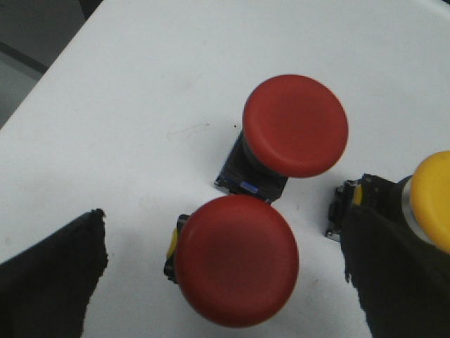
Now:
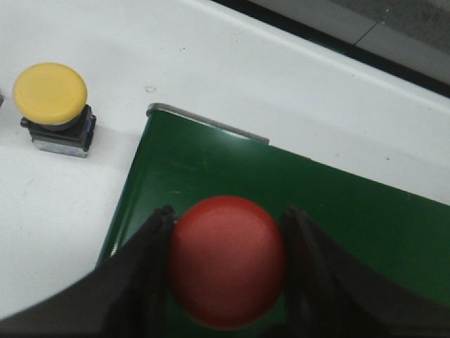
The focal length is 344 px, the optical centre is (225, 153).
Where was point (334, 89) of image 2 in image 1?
out of view
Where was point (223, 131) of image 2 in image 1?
out of view
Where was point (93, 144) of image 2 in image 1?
hidden
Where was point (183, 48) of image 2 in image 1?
out of view
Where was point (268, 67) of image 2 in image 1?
out of view
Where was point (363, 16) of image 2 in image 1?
out of view
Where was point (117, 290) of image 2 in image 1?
on the gripper
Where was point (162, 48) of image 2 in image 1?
out of view
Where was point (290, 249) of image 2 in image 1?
on the gripper
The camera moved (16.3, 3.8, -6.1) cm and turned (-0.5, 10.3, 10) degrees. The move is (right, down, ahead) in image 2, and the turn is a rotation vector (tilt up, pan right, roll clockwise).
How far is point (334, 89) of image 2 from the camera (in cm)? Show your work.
In image 1: out of view, so can't triangulate
Depth ~ 35.1 cm
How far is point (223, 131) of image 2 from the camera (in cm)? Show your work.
In image 1: out of view, so can't triangulate
Depth ~ 22.3 cm
